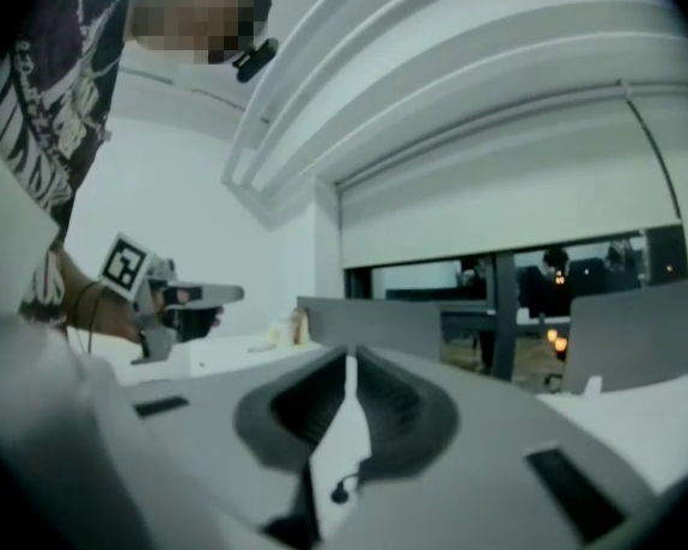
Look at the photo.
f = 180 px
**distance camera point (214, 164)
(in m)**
I'd say 1.344 m.

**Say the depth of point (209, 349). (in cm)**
Close to 77.4 cm.

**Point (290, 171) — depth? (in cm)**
I'd estimate 133.7 cm.

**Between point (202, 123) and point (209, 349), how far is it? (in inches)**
They're about 85.4 in apart.

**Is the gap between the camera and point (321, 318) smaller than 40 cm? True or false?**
False

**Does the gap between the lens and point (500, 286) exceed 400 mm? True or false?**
True

